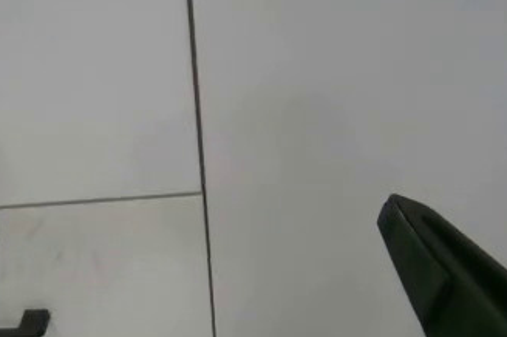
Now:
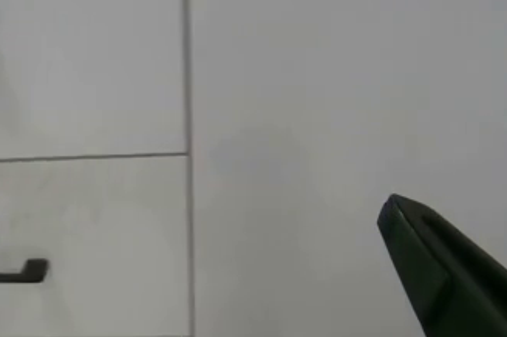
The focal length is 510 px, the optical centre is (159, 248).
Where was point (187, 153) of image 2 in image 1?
[202, 192]
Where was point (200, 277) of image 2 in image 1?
[223, 323]
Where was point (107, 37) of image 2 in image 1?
[94, 65]
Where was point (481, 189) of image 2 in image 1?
out of view
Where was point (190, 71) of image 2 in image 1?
[200, 99]
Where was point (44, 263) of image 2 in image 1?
[43, 314]
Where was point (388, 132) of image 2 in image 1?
[451, 157]
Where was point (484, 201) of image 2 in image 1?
out of view
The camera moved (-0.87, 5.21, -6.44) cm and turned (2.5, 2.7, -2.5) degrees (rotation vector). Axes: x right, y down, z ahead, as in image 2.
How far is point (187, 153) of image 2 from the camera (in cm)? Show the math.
In image 1: (202, 192)
Lens distortion: small
Corrected for the turn = (202, 192) rotated by (-2.5, -2.7, 2.5) degrees = (180, 216)
Parallax in y = 216 - 153 = 63 px
Pixels from centre = 216 - 248 = -32 px
Depth = (focal length · move down - pixels from centre · move ahead) / parallax = (510 · 5.21 - (-32) · (-6.44)) / 63 = (2657.1 - 206.08) / 63 = 2451.02 / 63 = 38.9 cm
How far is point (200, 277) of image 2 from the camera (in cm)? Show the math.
In image 1: (223, 323)
Lens distortion: small
Corrected for the turn = (223, 323) rotated by (-2.5, -2.7, 2.5) degrees = (195, 348)
Parallax in y = 348 - 277 = 71 px
Pixels from centre = 348 - 248 = 100 px
Depth = (focal length · move down - pixels from centre · move ahead) / parallax = (510 · 5.21 - 100 · (-6.44)) / 71 = (2657.1 - (-644)) / 71 = 3301.1 / 71 = 46.5 cm
